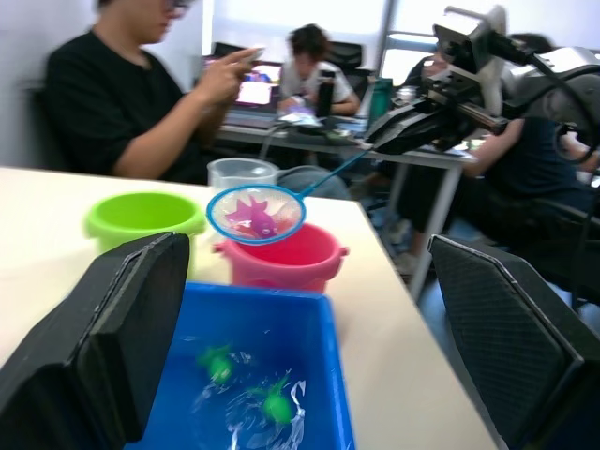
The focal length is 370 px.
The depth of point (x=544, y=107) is 35 centimeters.
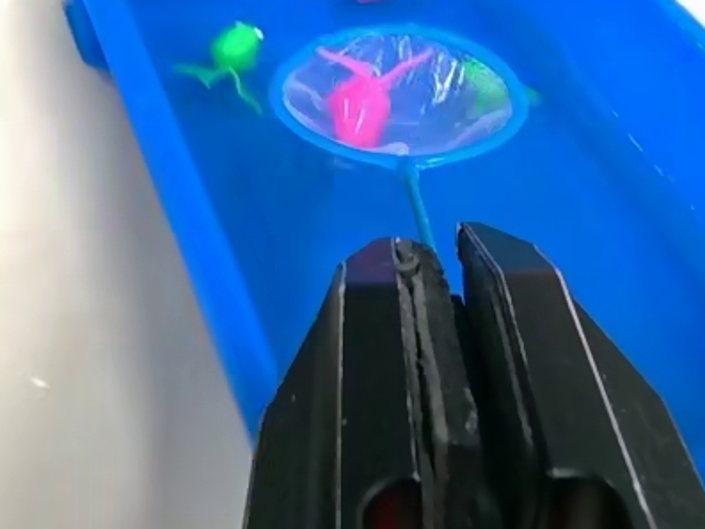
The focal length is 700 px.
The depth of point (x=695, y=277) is 24 centimeters.
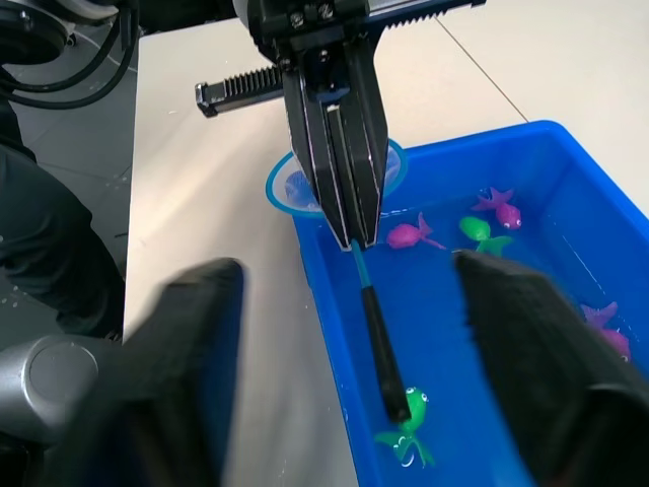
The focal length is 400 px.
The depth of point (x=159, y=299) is 7 centimeters.
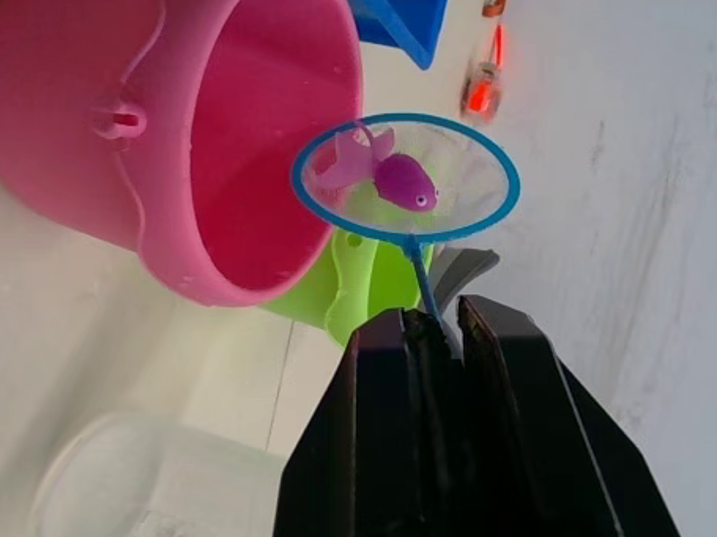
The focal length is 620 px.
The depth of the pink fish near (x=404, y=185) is 19 centimeters.
